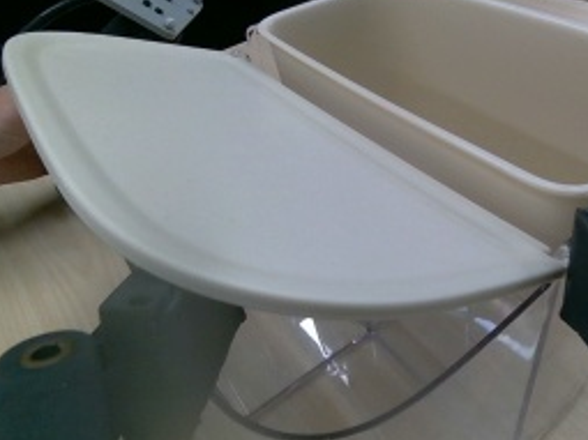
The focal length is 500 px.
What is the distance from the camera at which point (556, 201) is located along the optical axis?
0.316 feet

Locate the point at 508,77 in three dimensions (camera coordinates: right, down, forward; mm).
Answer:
(84, -56, 187)

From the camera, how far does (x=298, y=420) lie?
0.225 m

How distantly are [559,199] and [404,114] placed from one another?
5.5 cm

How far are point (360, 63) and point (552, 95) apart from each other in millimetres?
92

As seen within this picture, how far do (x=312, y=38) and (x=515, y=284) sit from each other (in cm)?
16.6

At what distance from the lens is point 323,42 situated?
0.223m

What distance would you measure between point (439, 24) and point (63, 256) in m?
0.278

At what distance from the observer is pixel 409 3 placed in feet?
0.706

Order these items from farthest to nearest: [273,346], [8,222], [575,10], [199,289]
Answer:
[575,10]
[8,222]
[273,346]
[199,289]

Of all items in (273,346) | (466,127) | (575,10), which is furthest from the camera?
(575,10)

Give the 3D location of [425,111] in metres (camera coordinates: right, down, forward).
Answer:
(0.063, -0.052, 0.234)

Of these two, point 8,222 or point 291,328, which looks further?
point 8,222

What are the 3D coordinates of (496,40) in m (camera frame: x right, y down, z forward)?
(0.079, -0.070, 0.185)

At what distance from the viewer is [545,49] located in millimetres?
167

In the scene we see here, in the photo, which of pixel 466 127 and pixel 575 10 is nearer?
pixel 466 127

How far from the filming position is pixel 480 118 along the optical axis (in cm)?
20.8

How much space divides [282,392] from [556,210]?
0.572 feet

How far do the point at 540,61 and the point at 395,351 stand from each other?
14.4 cm

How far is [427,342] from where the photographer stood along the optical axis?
23.7 cm

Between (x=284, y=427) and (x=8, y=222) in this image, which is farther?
(x=8, y=222)

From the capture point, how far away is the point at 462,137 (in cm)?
22.2

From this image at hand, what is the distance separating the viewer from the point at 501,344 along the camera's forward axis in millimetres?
98
